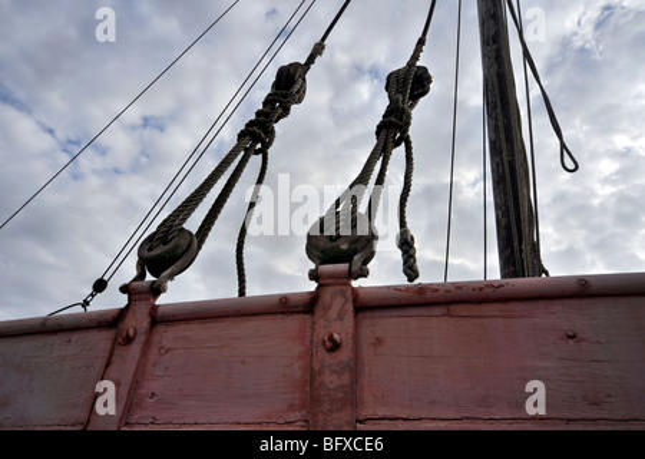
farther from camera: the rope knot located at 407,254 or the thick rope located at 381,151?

the thick rope

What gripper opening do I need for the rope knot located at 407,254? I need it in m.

roughly 0.04m

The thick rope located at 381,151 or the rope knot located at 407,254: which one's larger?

the thick rope

